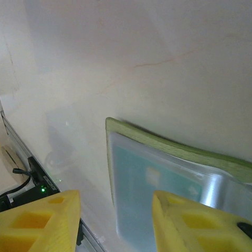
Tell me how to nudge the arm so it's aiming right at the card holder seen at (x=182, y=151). 31 mm to the right, 18 mm up.
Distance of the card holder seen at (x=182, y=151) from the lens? 97 mm.
